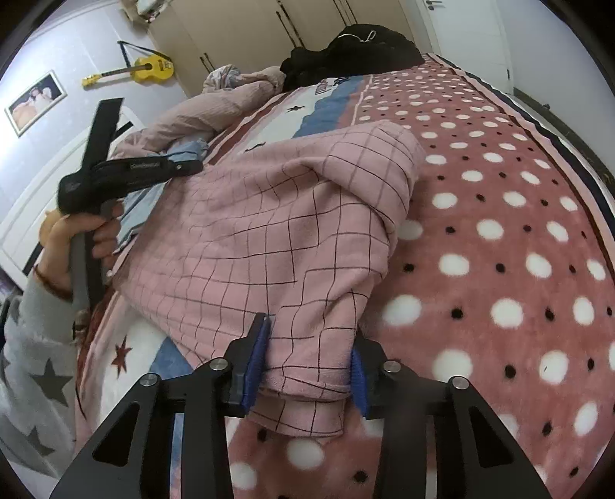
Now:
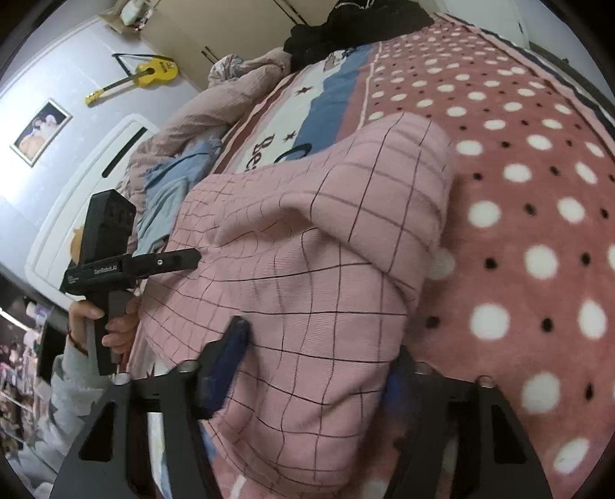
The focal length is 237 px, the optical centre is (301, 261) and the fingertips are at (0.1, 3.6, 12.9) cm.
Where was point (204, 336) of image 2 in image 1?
[204, 287]
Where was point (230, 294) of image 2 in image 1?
[234, 246]
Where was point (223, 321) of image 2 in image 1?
[226, 269]
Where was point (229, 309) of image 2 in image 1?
[232, 259]
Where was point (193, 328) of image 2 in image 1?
[192, 282]
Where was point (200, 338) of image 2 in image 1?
[198, 289]
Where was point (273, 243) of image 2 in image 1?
[280, 201]
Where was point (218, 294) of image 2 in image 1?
[216, 251]
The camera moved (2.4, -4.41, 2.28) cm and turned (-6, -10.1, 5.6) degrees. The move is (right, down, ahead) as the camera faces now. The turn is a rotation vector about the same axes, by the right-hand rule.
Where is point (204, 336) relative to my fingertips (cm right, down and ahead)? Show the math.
In image 1: (204, 287)
Lens distortion: too large to triangulate
Estimated depth: about 14.1 cm
Right of the camera: about -6.4 cm
Down from the camera: about 5.0 cm
Offset = (right, down, depth) - fingertips = (-6.4, 5.0, 14.1) - (0.1, 3.6, 12.9) = (-6.5, 1.4, 1.2) cm
Between the fingers? no
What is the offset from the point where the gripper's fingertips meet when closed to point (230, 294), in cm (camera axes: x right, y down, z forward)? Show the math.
In image 1: (234, 246)
Lens distortion: small
Without the rotation = (234, 246) rotated by (6, 10.1, -5.6) degrees = (275, 226)
Parallax in y = 226 - 294 = -68 px
Pixels from centre = 226 - 261 = -35 px
Depth = (focal length * move down - pixels from centre * move ahead) / parallax = (237 * (-4.41) - (-35) * 2.28) / (-68) = (-1045.17 - (-79.8)) / (-68) = -965.37 / (-68) = 14.2 cm
Right of the camera: about -4.4 cm
Down from the camera: about 2.1 cm
Offset = (right, down, depth) - fingertips = (-4.4, 2.1, 14.2) - (0.1, 3.6, 12.9) = (-4.5, -1.5, 1.3) cm
Between the fingers? no
